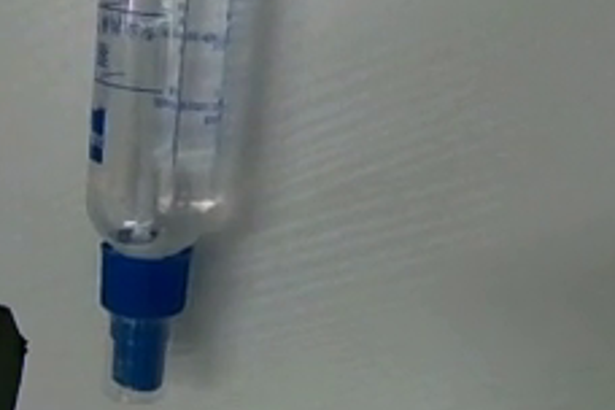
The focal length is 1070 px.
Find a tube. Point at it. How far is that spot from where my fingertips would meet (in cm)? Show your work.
Where the fingertips would meet: pixel (325, 333), depth ≈ 14.9 cm
Tube: pixel (165, 95), depth ≈ 24.9 cm
Ahead = object depth - fingertip depth = 24.9 - 14.9 = 10.0 cm
Right of the fingertips ≈ -3.7 cm
Down from the fingertips ≈ -4.1 cm
Distance = √(ahead² + right² + down²) = √(10.0² + (-3.7)² + (-4.1)²) = 11.4 cm
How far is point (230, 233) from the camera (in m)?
0.28
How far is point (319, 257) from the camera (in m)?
0.27
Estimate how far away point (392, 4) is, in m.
0.26
